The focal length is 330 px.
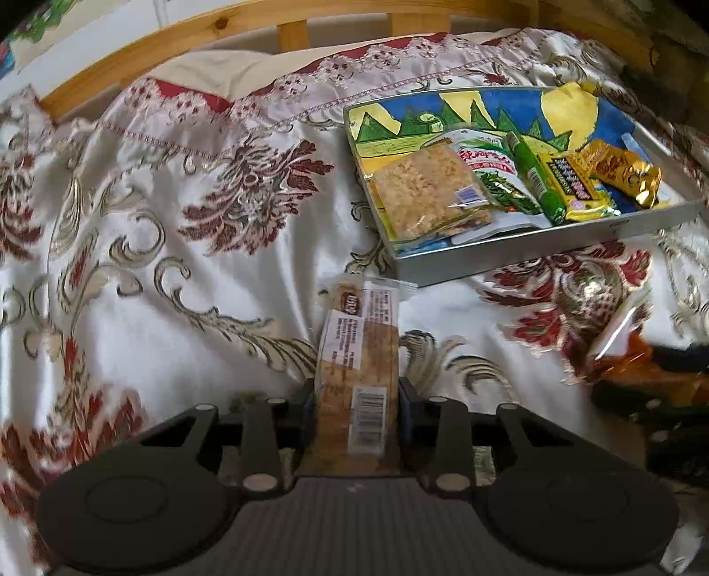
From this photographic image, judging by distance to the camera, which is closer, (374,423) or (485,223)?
(374,423)

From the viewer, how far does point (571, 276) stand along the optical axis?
0.196m

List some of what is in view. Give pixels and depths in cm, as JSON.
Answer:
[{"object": "floral bedspread", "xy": [177, 248], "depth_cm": 26.1}, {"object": "long cracker packet", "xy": [361, 368], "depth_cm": 14.8}]

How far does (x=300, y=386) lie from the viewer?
17.6 centimetres

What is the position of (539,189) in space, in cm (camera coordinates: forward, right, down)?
(23.7, 15.6, -10.1)

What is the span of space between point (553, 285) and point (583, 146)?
0.237 meters

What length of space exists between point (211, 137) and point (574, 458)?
44.1 cm

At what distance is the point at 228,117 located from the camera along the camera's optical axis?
0.360 metres

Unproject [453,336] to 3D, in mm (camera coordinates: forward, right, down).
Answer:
(184, 55, 16)

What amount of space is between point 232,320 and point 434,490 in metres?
0.184

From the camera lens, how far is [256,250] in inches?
9.42

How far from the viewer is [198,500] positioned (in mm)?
50

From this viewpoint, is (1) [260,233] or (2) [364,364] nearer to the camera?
(2) [364,364]

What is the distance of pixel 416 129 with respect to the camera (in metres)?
0.334

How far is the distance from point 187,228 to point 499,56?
1.797 feet

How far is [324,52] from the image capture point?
369mm

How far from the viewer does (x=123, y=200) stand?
245 mm

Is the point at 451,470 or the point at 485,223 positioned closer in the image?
the point at 451,470
